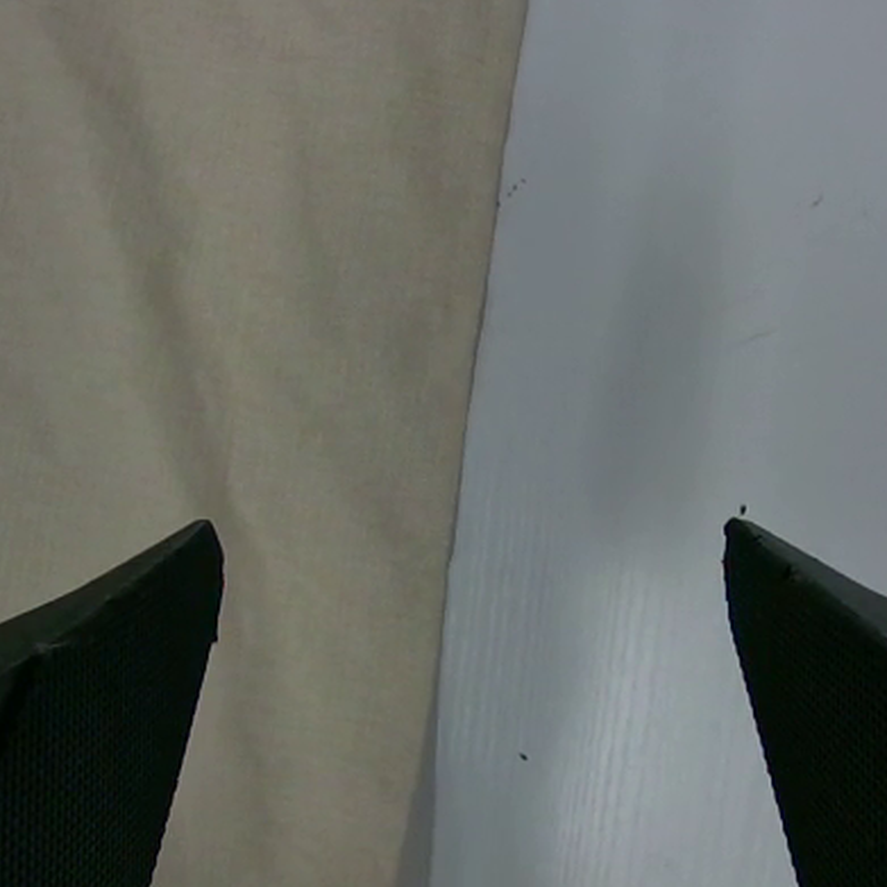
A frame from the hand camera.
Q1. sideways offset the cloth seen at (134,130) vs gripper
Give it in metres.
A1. left 0.119

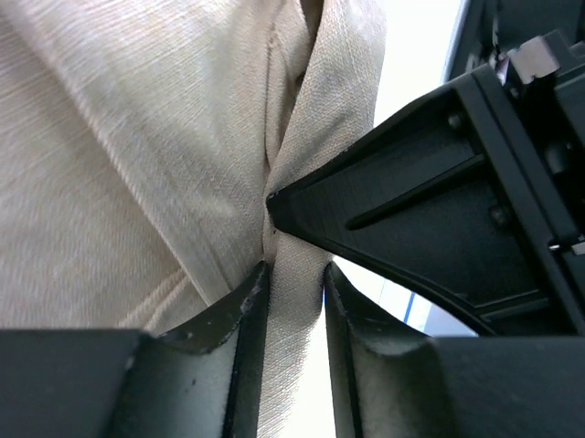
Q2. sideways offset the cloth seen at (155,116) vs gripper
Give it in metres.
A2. left 0.039

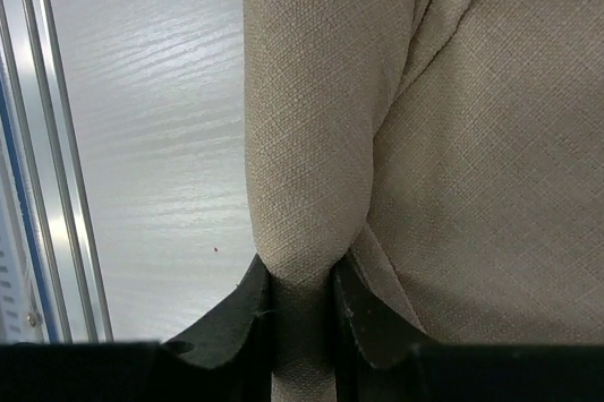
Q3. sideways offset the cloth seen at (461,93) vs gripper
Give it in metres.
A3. right 0.045

